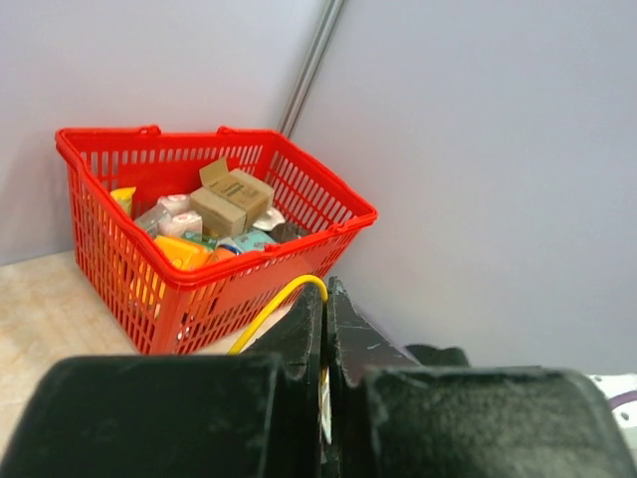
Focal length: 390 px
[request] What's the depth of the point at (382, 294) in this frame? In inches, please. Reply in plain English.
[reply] It's roughly 34.9 in from the lens.
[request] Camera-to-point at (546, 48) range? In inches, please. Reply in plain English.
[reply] That's 24.0 in.
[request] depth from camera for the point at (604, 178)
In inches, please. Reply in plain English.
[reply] 23.8 in.
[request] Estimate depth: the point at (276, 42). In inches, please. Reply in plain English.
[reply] About 29.9 in.
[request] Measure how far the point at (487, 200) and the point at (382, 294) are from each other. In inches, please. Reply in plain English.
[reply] It's about 12.2 in.
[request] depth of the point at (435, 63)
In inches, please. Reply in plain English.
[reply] Estimated at 28.0 in.
